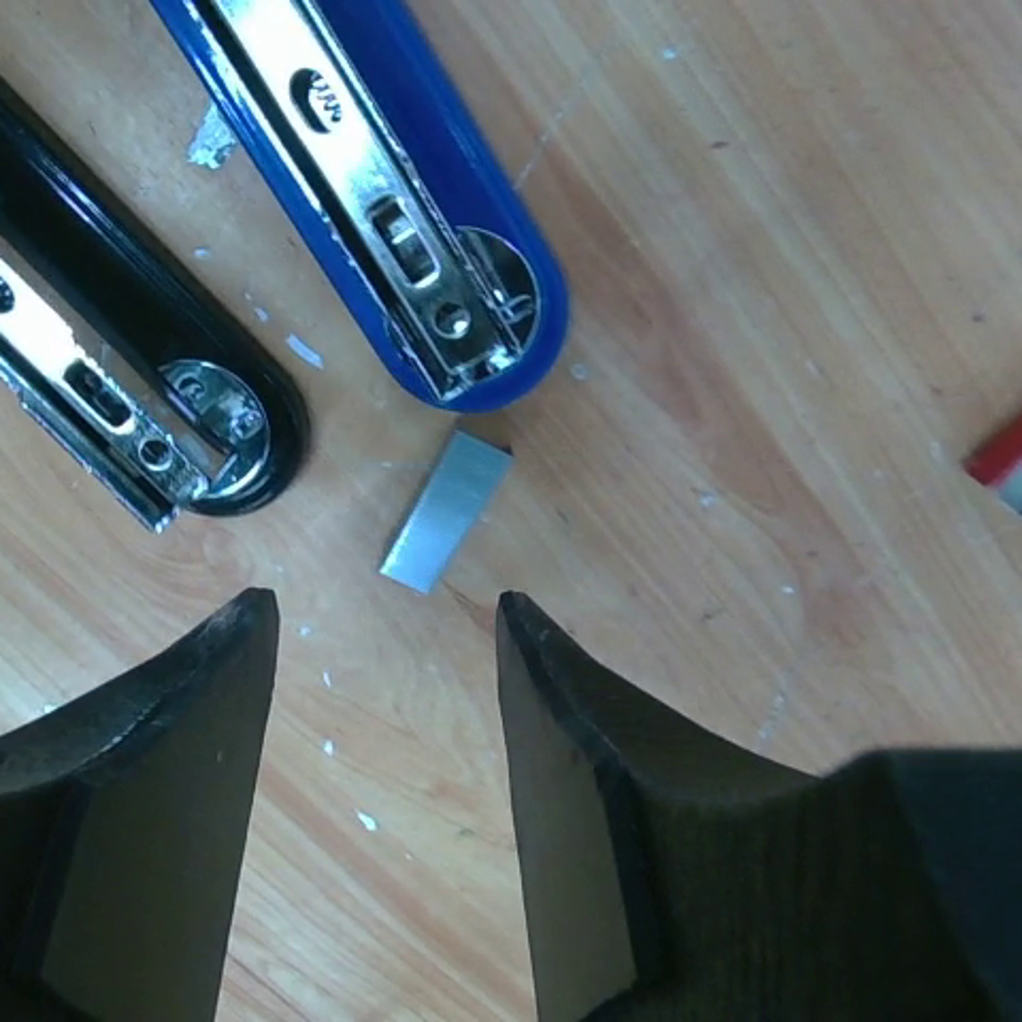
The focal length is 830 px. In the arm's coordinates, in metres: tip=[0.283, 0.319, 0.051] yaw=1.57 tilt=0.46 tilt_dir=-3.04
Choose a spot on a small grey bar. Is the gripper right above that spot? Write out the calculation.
Small grey bar: pixel (471, 469)
Spot straight below the gripper: (395, 546)
Offset right in the picture ≈ 0.016 m
Offset up in the picture ≈ 0.018 m
Picture right, in the arm's axes = (cos(yaw), sin(yaw)) = (cos(1.57), sin(1.57)) = (0.001, 1.000)
Picture up, in the arm's axes = (-sin(yaw), cos(yaw)) = (-1.000, 0.001)
Move = offset right × picture right + offset up × picture up = 0.016 × (0.001, 1.000) + 0.018 × (-1.000, 0.001) = (-0.018, 0.016) m
Target = tip + move = (0.283, 0.319) + (-0.018, 0.016) = (0.265, 0.335) m
Length of the move = √((-0.018)² + 0.016²) = 0.024 m
Lined up (within 0.02 m)? 0.024 ≥ 0.02, so no
